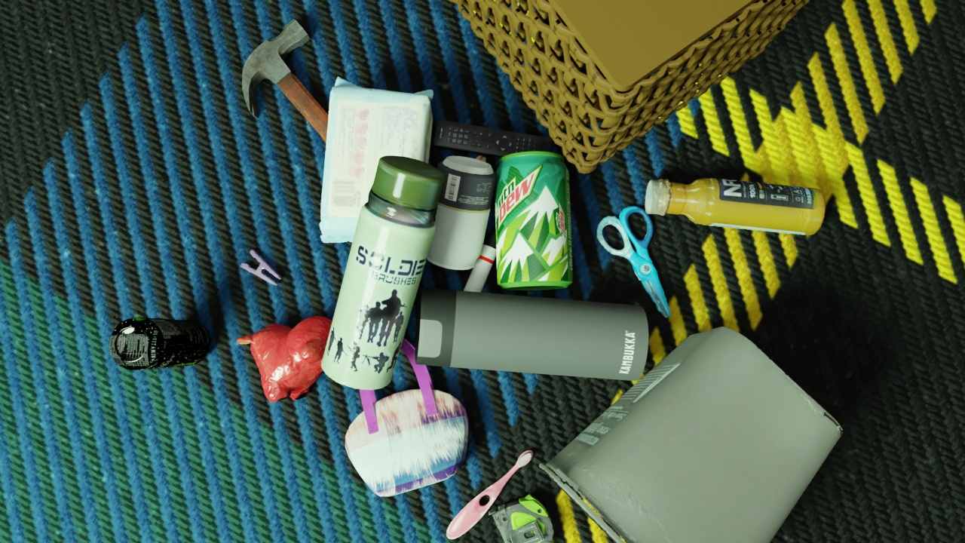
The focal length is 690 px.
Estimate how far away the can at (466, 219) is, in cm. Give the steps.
Edge pixels: (469, 157), (455, 270)
Physical size parallel to the image plane ≈ 12.6 cm
Apparent size = √((469 - 455)² + (270 - 157)²) = 114 px
Distance from the camera = focal length · physical size / apparent size = 690 · 12.6 / 114 = 76.3 cm
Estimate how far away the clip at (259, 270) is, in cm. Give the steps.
Edge pixels: (243, 263), (277, 285)
Physical size parallel to the image plane ≈ 4.8 cm
Apparent size = √((277 - 243)² + (285 - 263)²) = 40 px
Distance from the camera = focal length · physical size / apparent size = 690 · 4.8 / 40 = 82.8 cm
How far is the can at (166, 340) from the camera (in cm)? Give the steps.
Edge pixels: (109, 343), (211, 343)
Physical size parallel to the image plane ≈ 11.0 cm
Apparent size = 211 - 109 = 102 px
Distance from the camera = focal length · physical size / apparent size = 690 · 11.0 / 102 = 74.4 cm
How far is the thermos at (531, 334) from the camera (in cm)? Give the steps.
Edge pixels: (418, 327), (648, 343)
Physical size parallel to the image plane ≈ 24.7 cm
Apparent size = √((648 - 418)² + (343 - 327)²) = 231 px
Distance from the camera = focal length · physical size / apparent size = 690 · 24.7 / 231 = 73.8 cm
